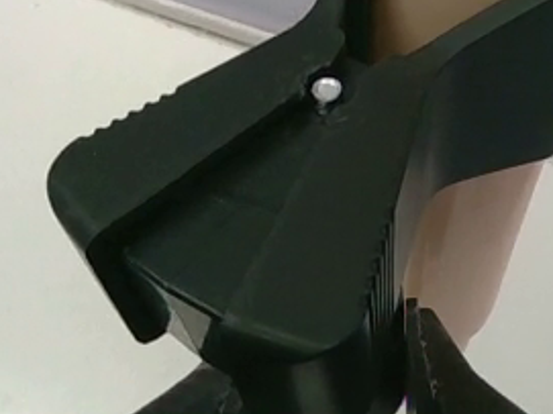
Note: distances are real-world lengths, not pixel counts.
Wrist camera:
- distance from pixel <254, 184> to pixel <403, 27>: 0.036 meters
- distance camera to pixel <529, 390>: 0.381 meters
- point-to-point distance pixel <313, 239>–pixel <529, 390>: 0.323 meters
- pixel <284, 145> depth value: 0.104 meters
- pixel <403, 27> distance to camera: 0.118 meters
